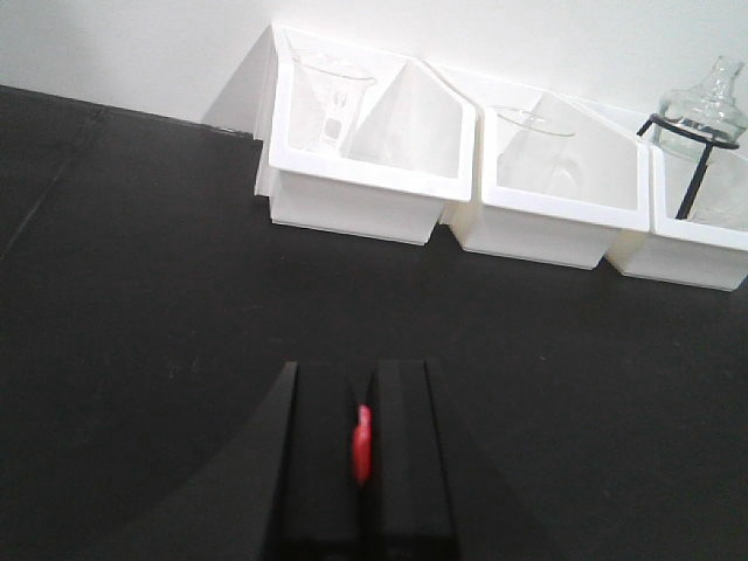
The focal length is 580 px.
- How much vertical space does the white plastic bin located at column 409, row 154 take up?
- Around 109 millimeters.
